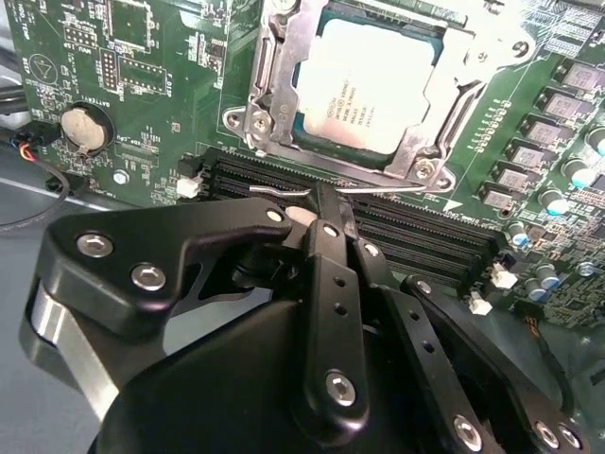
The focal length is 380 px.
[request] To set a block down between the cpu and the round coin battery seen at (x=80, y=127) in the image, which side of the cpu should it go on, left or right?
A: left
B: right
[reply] A: left
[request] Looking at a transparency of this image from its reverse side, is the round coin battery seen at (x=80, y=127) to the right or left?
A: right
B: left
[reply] A: right
